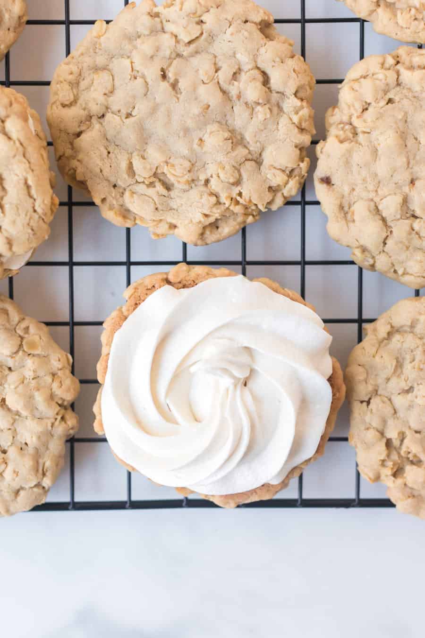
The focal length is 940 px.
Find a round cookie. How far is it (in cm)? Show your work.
Location: (191, 280)
Edges: (131, 284), (304, 466)
Size in pixels = √((304 − 131)² + (466 − 284)²) = 251 px
Physical size ≈ 8.0 cm
Depth = focal length × physical size ÷ size in pixels = 940 × 8.0 ÷ 251 = 30.0 cm
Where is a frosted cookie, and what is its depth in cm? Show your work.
Location: (216, 384)
Edges: (104, 332), (329, 434)
Size in pixels = √((329 − 104)² + (434 − 332)²) = 247 px
Physical size ≈ 7.7 cm
Depth = focal length × physical size ÷ size in pixels = 940 × 7.7 ÷ 247 = 29.3 cm
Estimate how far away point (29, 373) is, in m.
0.309
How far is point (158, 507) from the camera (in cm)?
32.6
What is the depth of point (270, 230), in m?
0.331
